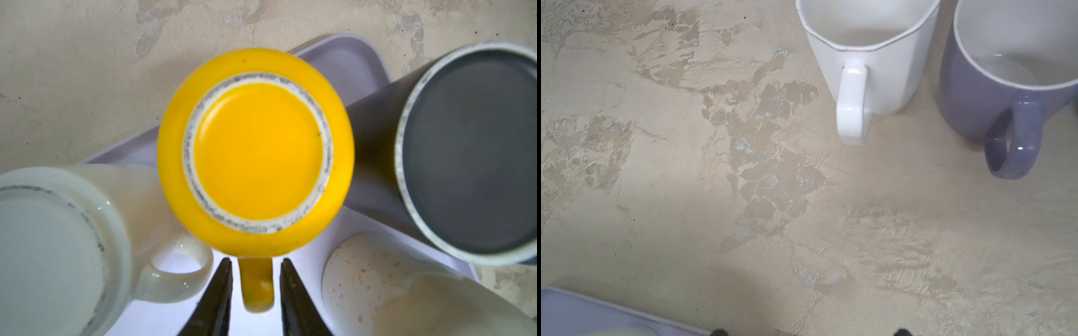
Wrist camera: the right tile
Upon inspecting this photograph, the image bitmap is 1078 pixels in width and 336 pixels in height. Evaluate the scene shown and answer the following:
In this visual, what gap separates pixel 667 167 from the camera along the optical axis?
0.309 metres

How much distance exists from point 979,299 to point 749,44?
1.023ft

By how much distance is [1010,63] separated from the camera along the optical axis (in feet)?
0.829

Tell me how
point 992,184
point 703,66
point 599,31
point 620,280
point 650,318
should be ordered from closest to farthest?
point 992,184, point 650,318, point 620,280, point 703,66, point 599,31

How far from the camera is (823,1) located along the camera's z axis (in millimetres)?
203

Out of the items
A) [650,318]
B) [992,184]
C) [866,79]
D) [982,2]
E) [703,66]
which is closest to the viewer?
[866,79]

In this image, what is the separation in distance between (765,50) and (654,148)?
15.6 cm

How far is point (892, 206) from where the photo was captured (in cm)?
24.1

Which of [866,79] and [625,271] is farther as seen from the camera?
[625,271]

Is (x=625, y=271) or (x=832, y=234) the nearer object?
(x=832, y=234)

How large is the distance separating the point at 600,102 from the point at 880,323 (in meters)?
0.388

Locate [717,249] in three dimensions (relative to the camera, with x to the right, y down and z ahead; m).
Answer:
(-0.084, 0.071, 0.267)

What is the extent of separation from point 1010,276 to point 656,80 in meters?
0.390

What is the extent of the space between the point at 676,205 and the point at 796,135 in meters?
0.136

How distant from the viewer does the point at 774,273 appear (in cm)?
24.8

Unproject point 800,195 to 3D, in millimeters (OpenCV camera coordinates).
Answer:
(-8, 24, 263)

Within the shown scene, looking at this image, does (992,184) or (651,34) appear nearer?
(992,184)

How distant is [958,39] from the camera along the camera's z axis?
0.177 meters

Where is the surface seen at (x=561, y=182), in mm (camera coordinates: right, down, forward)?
(-289, 17, 340)

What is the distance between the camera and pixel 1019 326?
7.74 inches

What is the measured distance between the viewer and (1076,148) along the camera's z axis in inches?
8.73

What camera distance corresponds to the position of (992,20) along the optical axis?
21.8 cm

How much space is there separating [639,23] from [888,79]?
354 millimetres
